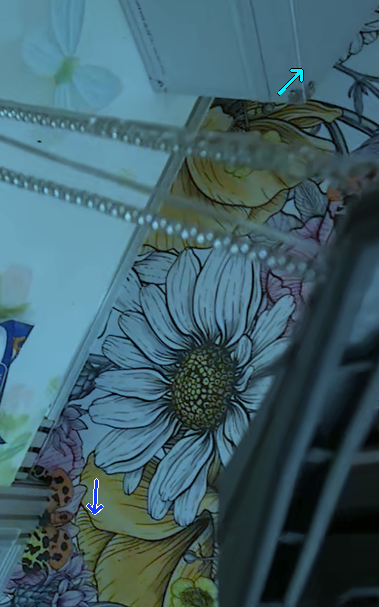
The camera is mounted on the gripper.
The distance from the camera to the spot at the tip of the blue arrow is 65.0 centimeters.
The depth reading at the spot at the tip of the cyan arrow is 53.2 centimeters.
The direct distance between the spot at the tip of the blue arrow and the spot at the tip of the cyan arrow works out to 50.4 centimeters.
